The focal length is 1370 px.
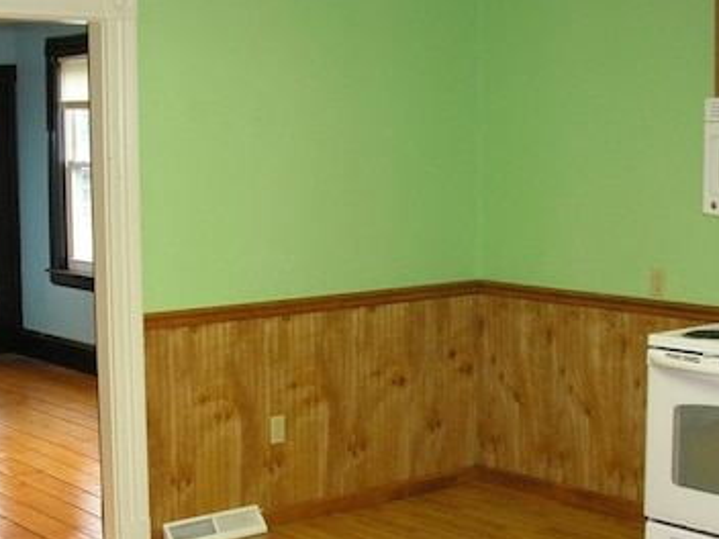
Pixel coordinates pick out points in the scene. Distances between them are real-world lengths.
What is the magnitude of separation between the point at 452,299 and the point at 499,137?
2.43ft

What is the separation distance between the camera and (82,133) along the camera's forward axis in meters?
8.54

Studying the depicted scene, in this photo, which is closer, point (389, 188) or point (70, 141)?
point (389, 188)

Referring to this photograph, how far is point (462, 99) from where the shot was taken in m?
6.11

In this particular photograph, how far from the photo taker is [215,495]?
17.4 feet

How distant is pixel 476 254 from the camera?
6.24 m

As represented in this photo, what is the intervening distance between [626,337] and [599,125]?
2.89 ft

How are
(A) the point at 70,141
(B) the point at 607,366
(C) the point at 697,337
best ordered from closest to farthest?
(C) the point at 697,337, (B) the point at 607,366, (A) the point at 70,141

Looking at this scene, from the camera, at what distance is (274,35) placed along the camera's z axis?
5384 millimetres

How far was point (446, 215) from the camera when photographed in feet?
20.0

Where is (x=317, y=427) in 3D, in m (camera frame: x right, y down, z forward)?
(-0.17, 0.65, 5.62)

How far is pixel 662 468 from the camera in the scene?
15.4 ft

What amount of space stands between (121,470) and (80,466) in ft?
4.69

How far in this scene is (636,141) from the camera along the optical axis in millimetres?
5570

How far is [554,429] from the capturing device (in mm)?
5867

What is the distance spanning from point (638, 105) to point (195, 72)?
5.82 ft

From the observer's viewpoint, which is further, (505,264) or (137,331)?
(505,264)

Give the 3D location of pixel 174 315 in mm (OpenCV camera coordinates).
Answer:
(-697, 173, 5124)

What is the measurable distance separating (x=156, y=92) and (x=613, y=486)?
8.02ft

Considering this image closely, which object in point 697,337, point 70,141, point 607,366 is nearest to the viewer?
point 697,337

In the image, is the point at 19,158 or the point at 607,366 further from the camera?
the point at 19,158

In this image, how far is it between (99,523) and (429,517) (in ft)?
4.45

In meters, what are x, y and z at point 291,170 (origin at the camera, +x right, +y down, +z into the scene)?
(-0.27, -0.39, 5.48)
